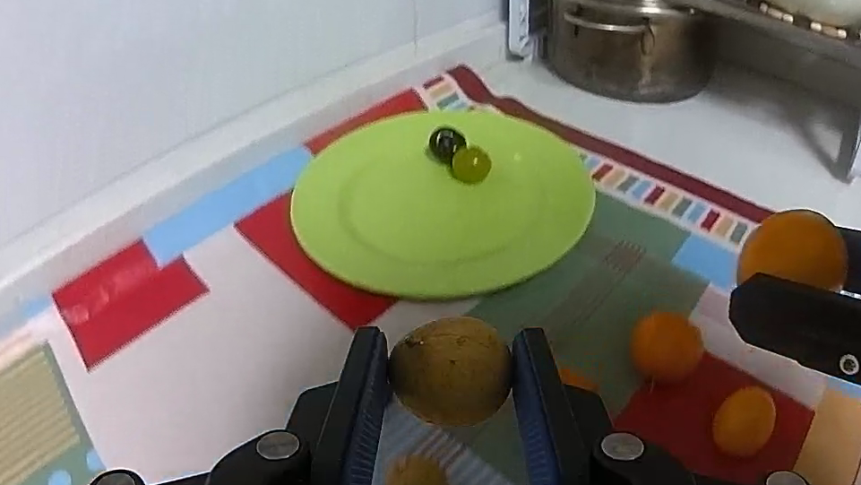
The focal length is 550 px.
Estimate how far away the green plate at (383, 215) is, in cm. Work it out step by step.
Physical span ≈ 21.8 cm
Opposite edges: (290, 210), (594, 200)
Apparent span = √((594 − 290)² + (210 − 200)²) = 304 px
Distance = focal length × physical span ÷ apparent span = 550 × 21.8 ÷ 304 = 39.4 cm
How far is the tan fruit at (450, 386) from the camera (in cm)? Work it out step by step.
Physical span ≈ 2.4 cm
Opposite edges: (450, 318), (450, 426)
Apparent span = 426 − 318 = 108 px
Distance = focal length × physical span ÷ apparent span = 550 × 2.4 ÷ 108 = 12.2 cm
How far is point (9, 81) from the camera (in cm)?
27.1
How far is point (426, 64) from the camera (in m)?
0.54
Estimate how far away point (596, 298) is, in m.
0.33
